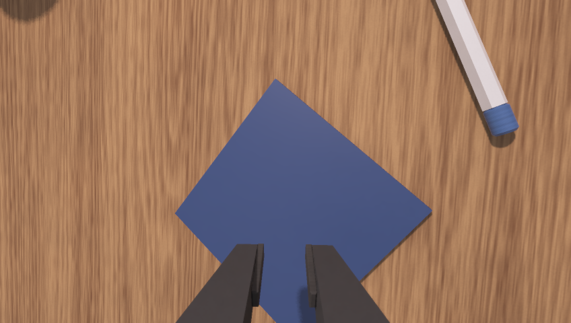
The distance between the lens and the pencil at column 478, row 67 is one hundred twenty-two millimetres.
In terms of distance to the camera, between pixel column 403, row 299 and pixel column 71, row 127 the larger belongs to pixel column 71, row 127.
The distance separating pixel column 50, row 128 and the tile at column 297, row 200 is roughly one hundred ninety-one millimetres.
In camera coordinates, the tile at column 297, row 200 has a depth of one hundred fifty-four millimetres.
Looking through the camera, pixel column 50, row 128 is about two hundred fourteen millimetres away.
